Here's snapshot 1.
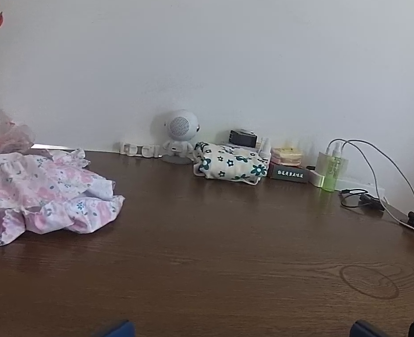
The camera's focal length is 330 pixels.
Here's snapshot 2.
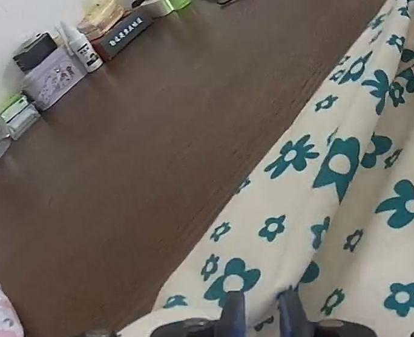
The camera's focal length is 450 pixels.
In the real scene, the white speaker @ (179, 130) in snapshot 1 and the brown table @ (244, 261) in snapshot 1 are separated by 515 millimetres, point to point.
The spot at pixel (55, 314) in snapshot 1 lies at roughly 220 millimetres from the camera.
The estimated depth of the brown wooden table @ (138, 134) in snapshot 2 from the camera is 428 millimetres.
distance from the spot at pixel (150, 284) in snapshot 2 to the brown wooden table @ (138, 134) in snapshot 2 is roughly 195 millimetres
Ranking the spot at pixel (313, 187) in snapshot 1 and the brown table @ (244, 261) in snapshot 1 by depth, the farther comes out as the spot at pixel (313, 187) in snapshot 1.
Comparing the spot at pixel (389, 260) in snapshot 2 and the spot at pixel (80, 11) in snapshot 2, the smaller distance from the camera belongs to the spot at pixel (389, 260) in snapshot 2.
